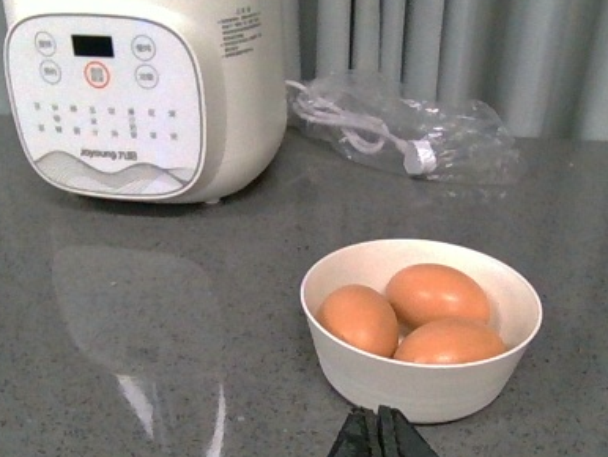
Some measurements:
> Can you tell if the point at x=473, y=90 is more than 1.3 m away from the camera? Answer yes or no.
No
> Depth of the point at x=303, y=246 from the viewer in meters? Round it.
0.46 m
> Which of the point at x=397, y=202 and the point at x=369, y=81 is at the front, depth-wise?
The point at x=397, y=202
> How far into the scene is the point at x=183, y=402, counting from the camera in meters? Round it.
0.31 m
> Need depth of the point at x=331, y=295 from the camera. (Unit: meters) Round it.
0.33 m
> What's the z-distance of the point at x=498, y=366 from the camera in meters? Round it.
0.27 m
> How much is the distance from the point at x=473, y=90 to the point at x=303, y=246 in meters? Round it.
0.35 m
